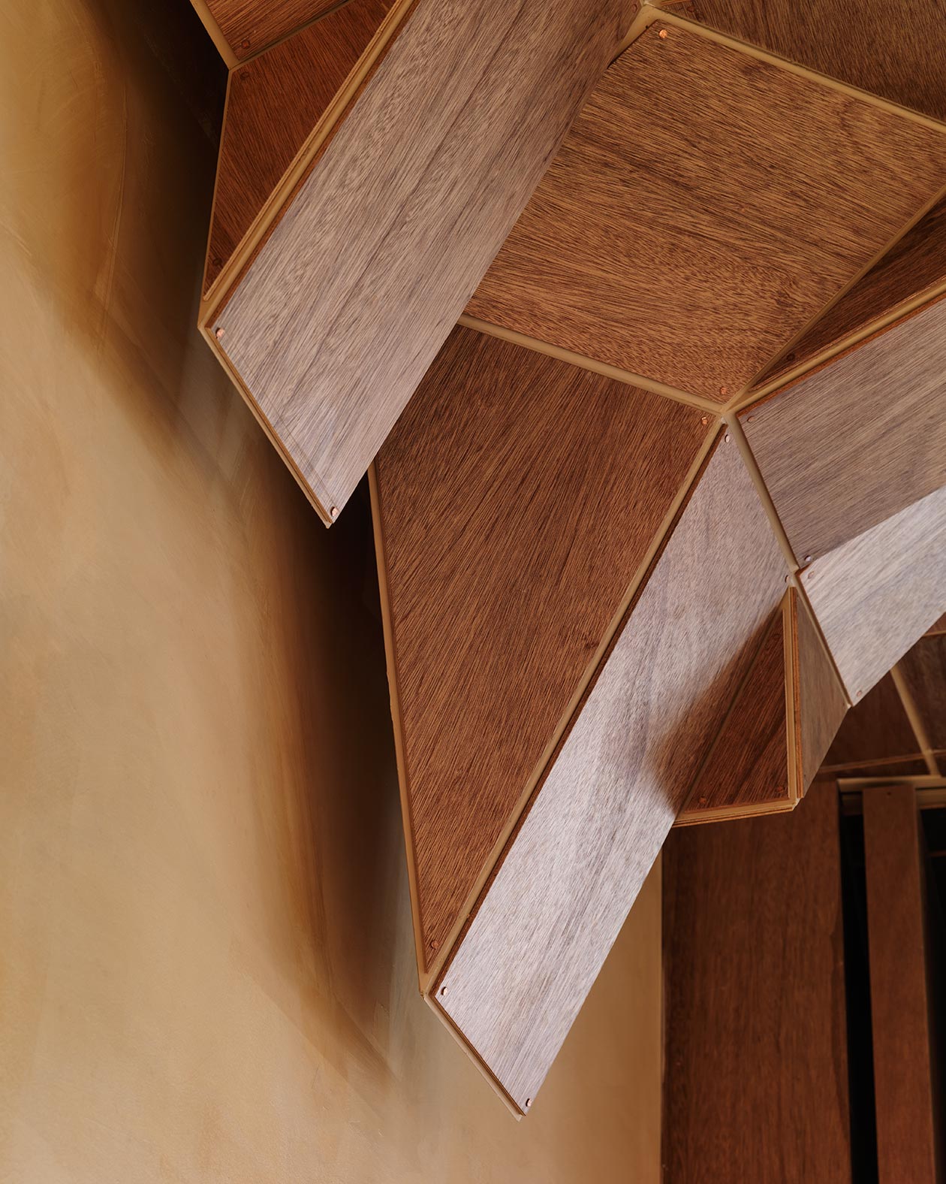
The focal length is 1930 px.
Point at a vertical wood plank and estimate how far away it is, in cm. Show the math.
Location: (615, 781)
Endpoints: (486, 1061), (752, 483)
Size in the image = sqrt((752 - 486)**2 + (1061 - 483)**2) = 636 px
True size ~ 85.0 cm
Depth = focal length * true size / size in the image = 1930 * 85.0 / 636 = 257.9 cm
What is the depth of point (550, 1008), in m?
2.547
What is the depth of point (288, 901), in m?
2.411
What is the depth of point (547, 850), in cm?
250.2
